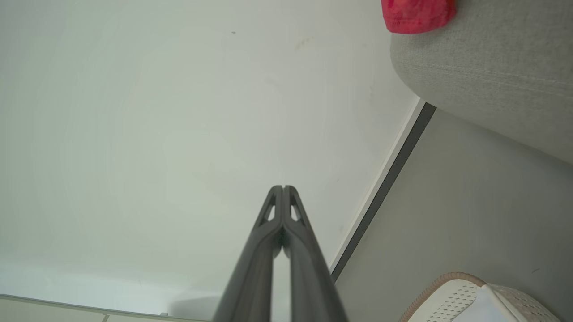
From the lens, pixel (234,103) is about twenty-three inches away.
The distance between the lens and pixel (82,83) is twenty-one inches.
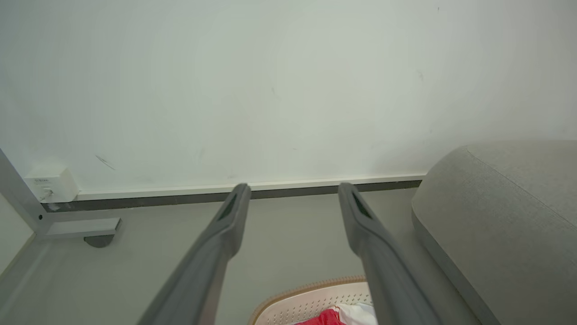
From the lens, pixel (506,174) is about seventeen inches away.
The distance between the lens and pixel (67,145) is twenty-one inches.
